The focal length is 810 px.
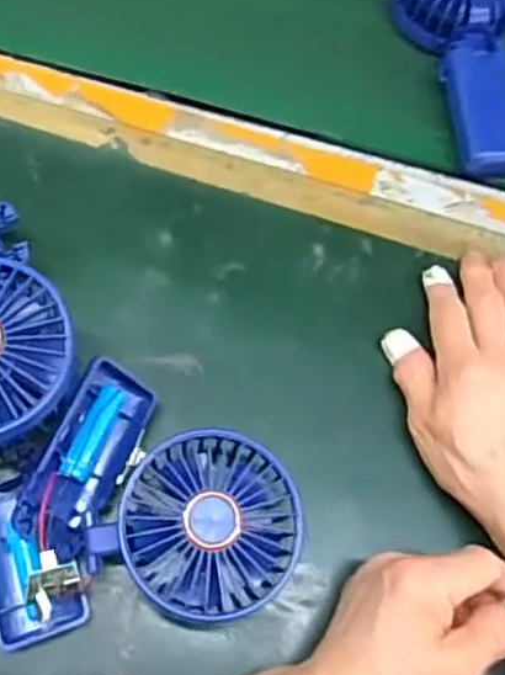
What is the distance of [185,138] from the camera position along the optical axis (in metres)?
0.50

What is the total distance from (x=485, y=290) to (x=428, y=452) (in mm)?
100

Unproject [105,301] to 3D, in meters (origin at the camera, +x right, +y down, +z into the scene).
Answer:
(-0.085, -0.021, 0.459)

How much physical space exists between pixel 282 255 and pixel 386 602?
0.695 ft

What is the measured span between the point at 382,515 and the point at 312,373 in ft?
0.28

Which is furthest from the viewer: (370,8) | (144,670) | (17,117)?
(370,8)

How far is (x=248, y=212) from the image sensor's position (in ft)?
1.61

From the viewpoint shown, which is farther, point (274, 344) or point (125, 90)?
point (125, 90)

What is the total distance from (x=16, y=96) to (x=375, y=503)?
33.0 centimetres

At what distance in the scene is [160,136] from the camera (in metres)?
0.50

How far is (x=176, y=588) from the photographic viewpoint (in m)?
0.40

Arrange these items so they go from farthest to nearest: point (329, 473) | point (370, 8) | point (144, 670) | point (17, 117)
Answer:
1. point (370, 8)
2. point (17, 117)
3. point (329, 473)
4. point (144, 670)

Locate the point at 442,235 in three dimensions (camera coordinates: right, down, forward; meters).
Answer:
(0.116, -0.062, 0.496)

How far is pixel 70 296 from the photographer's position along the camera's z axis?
45.8cm

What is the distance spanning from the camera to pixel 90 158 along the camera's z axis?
19.30 inches

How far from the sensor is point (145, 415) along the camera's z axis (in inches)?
16.69

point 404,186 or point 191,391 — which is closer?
point 191,391

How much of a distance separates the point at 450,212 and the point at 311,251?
92mm

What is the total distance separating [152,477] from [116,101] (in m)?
0.24

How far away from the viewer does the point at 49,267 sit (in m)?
0.46

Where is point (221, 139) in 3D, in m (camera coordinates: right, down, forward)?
(-0.020, -0.125, 0.502)

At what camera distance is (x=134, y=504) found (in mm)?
405

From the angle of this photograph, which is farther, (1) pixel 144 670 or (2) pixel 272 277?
(2) pixel 272 277
